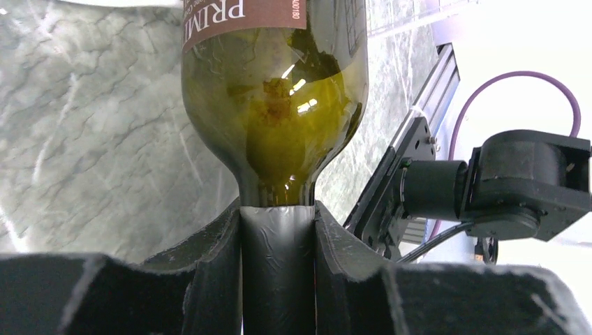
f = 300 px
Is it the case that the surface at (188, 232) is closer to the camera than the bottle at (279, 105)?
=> No
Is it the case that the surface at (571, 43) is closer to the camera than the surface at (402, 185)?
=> No
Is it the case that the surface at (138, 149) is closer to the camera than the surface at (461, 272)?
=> No
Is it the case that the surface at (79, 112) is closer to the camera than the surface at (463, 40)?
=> Yes
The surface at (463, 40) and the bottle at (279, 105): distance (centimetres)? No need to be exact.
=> Around 50 centimeters, point to point.
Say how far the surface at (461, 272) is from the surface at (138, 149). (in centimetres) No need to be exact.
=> Roughly 14 centimeters.
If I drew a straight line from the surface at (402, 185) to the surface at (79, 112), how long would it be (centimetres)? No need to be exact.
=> My estimate is 28 centimeters.
